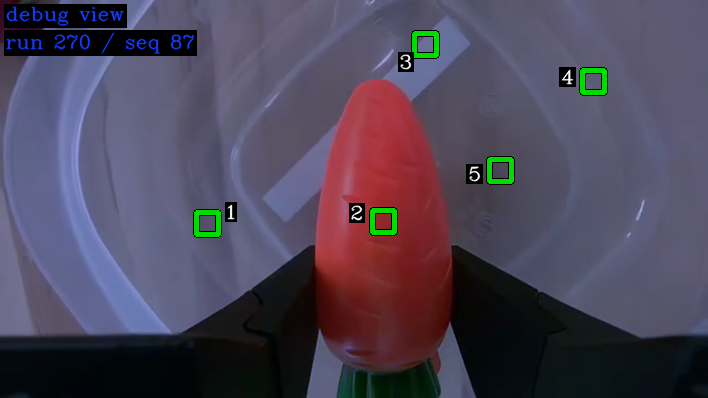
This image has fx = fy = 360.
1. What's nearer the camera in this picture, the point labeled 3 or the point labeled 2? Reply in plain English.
It looks like the point labeled 2 is nearer.
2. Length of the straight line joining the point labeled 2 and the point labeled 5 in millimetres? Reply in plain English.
Best guess: 66 millimeters.
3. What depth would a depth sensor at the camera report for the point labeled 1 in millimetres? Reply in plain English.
The camera is 138 millimeters from the point labeled 1.
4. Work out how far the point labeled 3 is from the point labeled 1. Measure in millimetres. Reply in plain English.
The distance is about 103 millimeters.
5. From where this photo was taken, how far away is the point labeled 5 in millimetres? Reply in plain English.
It's 128 millimeters away.
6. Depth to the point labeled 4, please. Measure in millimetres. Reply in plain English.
Looks like 121 millimeters.
